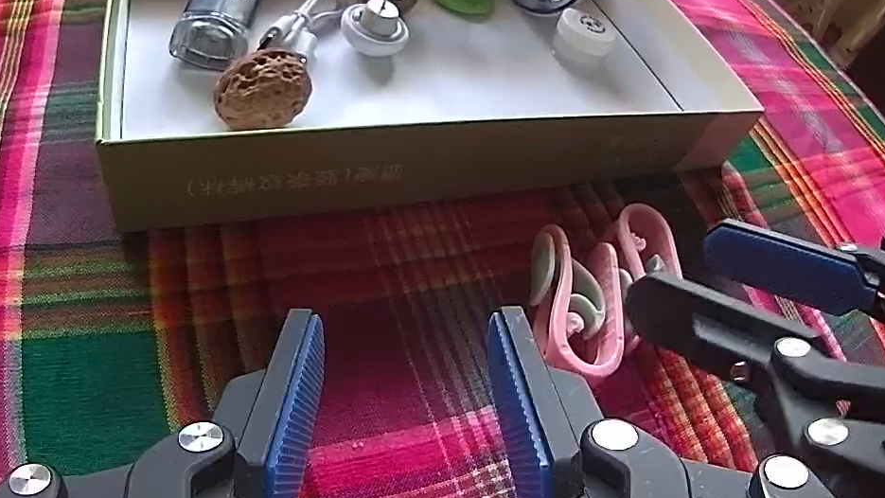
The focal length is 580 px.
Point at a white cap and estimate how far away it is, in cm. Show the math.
Pixel: (585, 38)
Endpoints: (556, 25), (610, 52)
Apparent span = √((610 - 556)² + (52 - 25)²) = 60 px
Physical span ≈ 2.6 cm
Depth = focal length · physical span / apparent span = 580 · 2.6 / 60 = 25.1 cm
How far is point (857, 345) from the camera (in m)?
0.182
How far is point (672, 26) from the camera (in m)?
0.250
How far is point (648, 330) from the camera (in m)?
0.136
